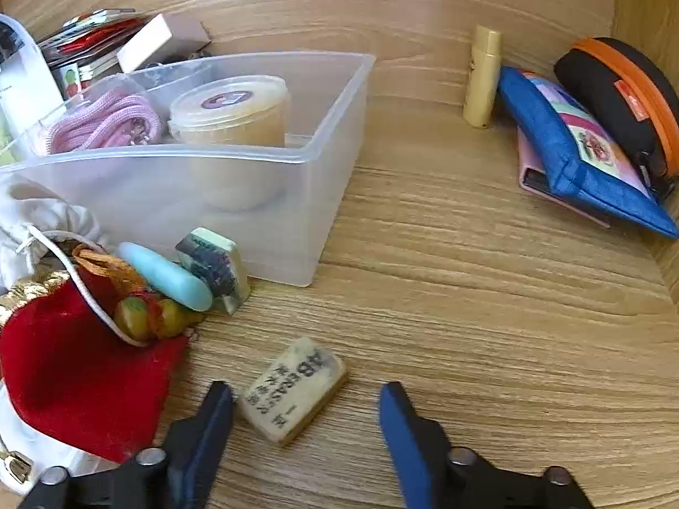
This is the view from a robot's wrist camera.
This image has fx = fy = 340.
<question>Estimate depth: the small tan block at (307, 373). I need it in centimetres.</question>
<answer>12.8</answer>
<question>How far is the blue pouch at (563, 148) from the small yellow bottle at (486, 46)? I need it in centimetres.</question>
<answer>13.7</answer>
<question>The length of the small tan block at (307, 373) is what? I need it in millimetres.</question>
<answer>40</answer>
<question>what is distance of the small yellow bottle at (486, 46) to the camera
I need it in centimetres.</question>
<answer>19.5</answer>
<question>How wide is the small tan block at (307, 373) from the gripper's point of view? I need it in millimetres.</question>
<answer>25</answer>
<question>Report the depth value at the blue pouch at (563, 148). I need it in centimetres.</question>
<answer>14.2</answer>
